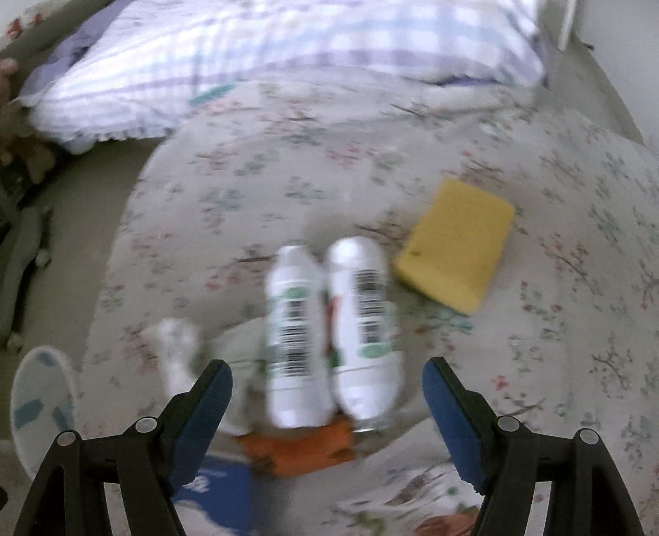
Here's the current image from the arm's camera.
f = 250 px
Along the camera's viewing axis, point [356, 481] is 5.5 inches out.
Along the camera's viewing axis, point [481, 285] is 5.9 inches out.
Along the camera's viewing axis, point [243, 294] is 8.0 inches out.
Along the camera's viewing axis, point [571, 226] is 7.2 inches out.
